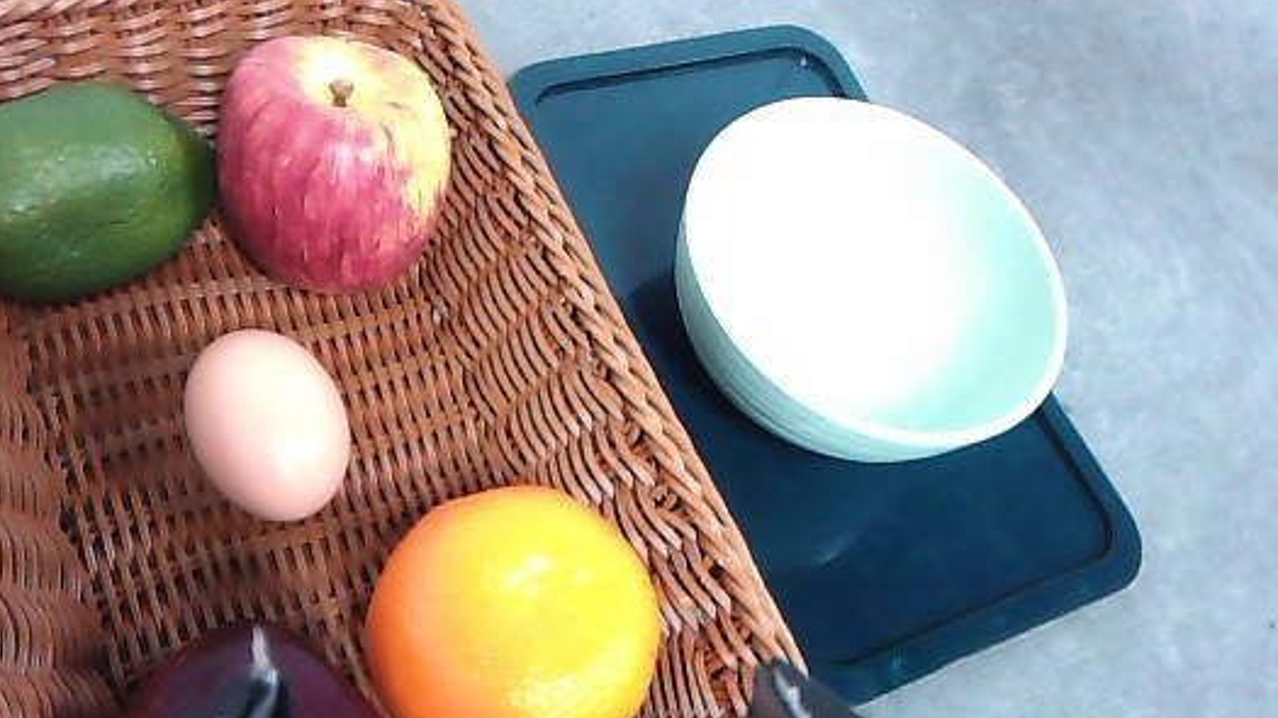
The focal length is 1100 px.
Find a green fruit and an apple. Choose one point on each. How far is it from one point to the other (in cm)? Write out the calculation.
Green fruit: at (69, 188), depth ≈ 30.8 cm
Apple: at (334, 135), depth ≈ 31.3 cm
Gap in the image plane ≈ 7.4 cm
Depth gap = 31.3 - 30.8 = 0.5 cm
Straight-line distance = √(gap in the image plane² + depth gap²) = √(7.4² + 0.5²) = 7.4 cm
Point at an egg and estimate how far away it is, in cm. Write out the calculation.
Pixel: (264, 407)
Opposite edges: (267, 332), (267, 517)
Size in the image = 517 - 332 = 185 px
Physical size ≈ 5.4 cm
Depth = focal length · physical size / size in the image = 1100 · 5.4 / 185 = 32.1 cm
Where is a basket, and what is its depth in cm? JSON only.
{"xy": [69, 541], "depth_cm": 31.3}
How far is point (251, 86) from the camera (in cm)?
31.9
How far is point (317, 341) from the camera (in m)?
0.36
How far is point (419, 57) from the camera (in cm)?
37.4
